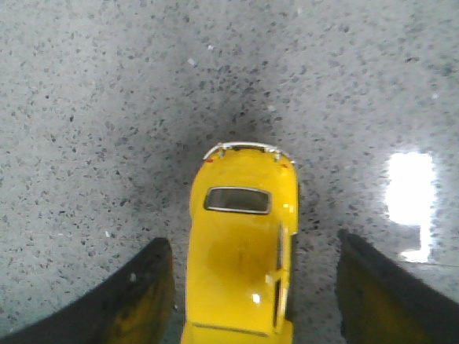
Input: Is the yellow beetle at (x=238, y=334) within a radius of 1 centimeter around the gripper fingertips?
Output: No
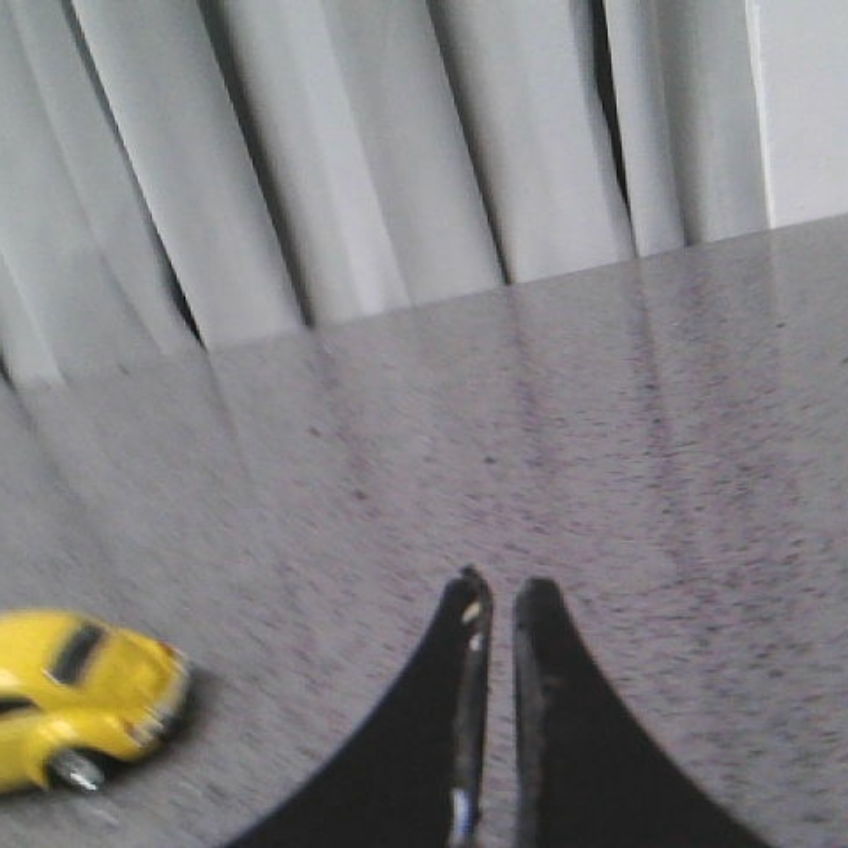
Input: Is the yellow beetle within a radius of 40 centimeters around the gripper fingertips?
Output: Yes
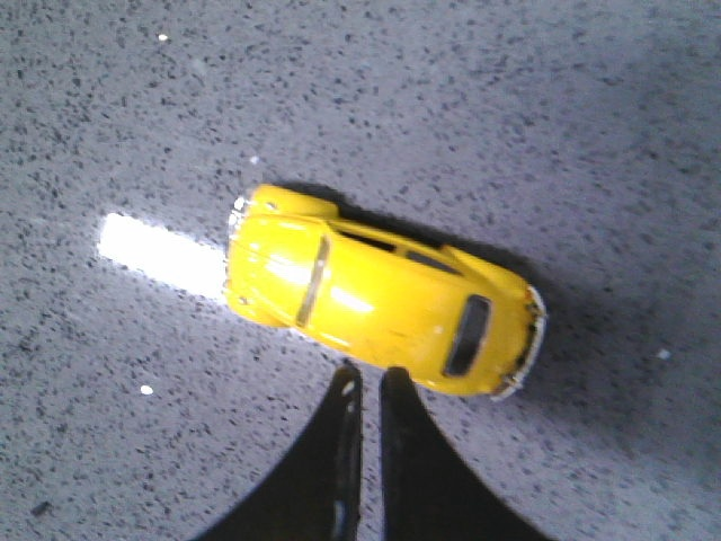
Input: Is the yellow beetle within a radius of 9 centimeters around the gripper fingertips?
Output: Yes
